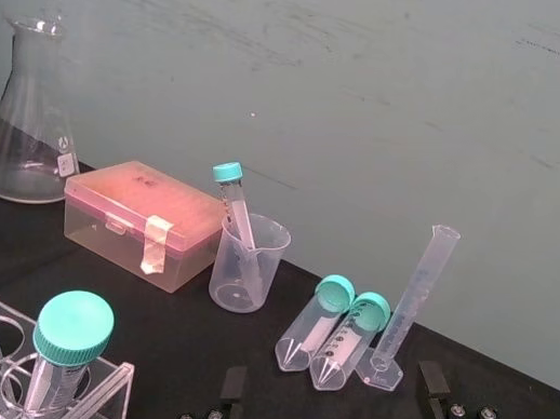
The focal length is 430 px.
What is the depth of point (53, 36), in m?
0.349
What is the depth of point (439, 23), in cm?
55.2
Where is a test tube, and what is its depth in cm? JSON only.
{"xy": [307, 333], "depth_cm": 33.1}
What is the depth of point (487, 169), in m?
0.589
